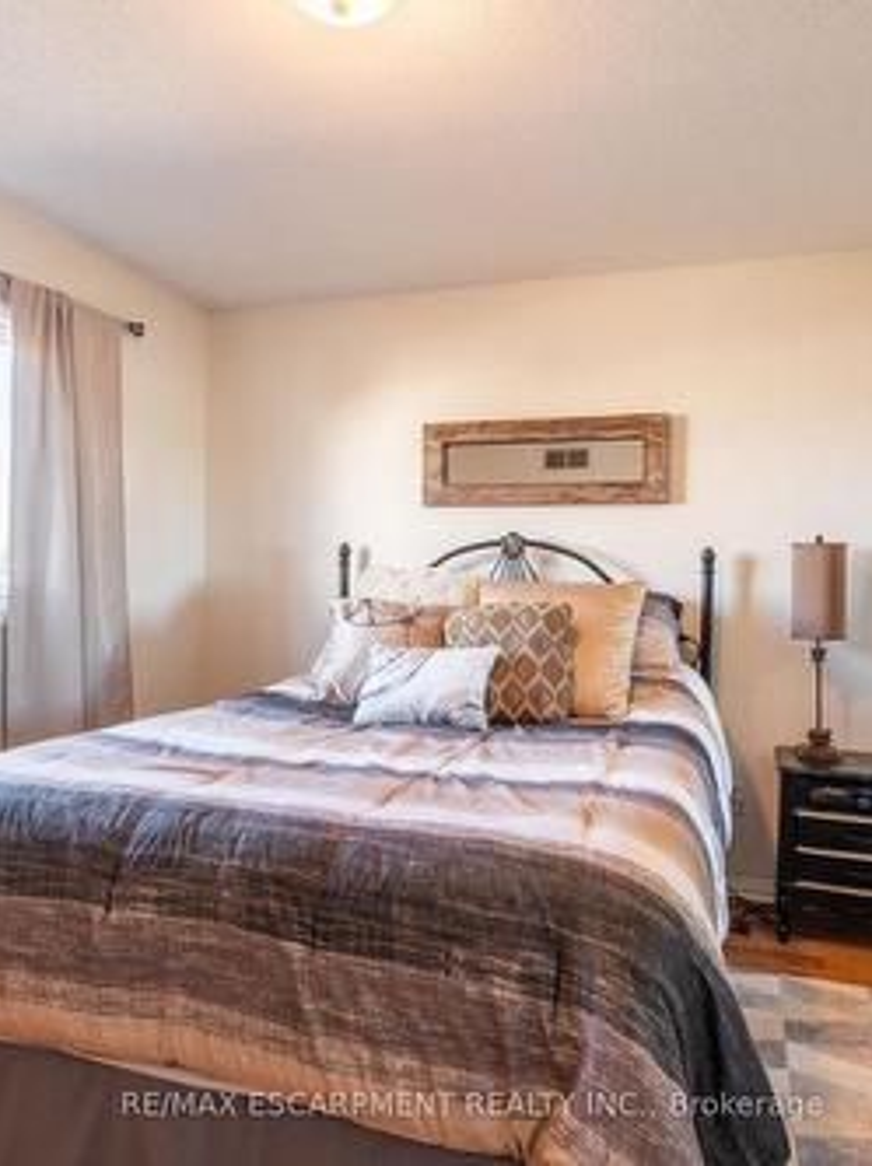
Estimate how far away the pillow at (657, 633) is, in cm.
285.7
